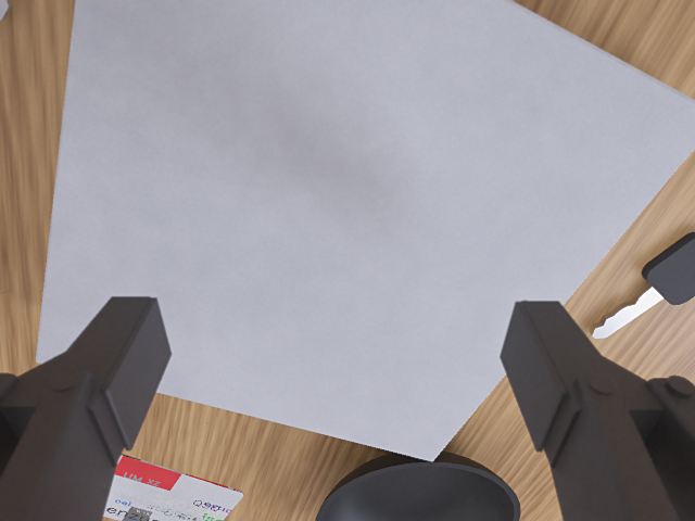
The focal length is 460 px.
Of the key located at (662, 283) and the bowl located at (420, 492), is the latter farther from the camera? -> yes
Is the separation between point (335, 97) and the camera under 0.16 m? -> yes
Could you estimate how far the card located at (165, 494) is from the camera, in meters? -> 0.232 m
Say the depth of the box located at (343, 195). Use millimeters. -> 124 mm
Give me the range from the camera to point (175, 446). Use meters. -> 0.214 m
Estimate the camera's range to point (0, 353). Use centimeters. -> 18.1 cm
